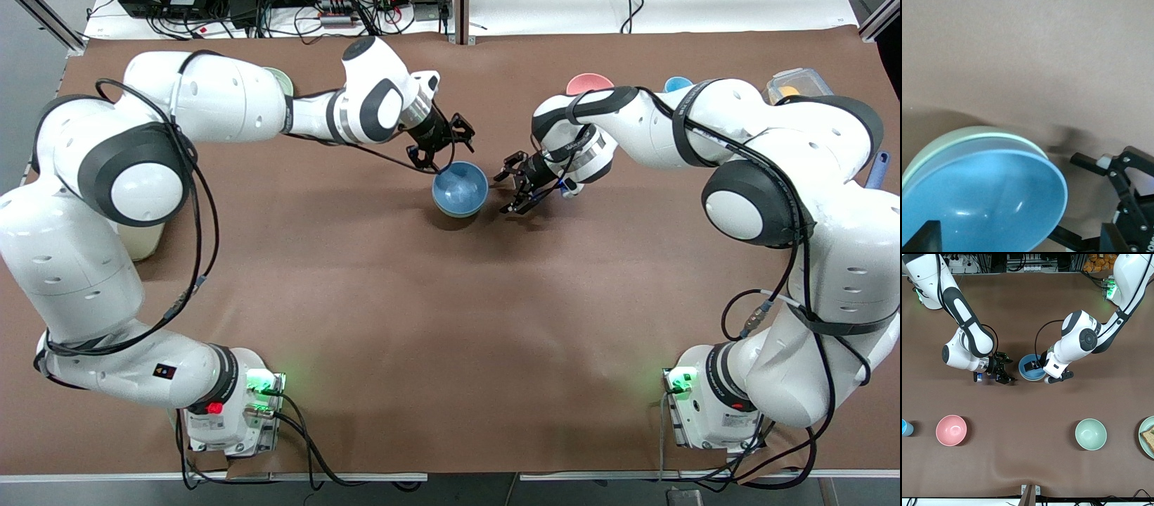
Input: Under 5 centimeters from my fingertips to the green bowl located at (944, 142)? True or false?
Output: False.
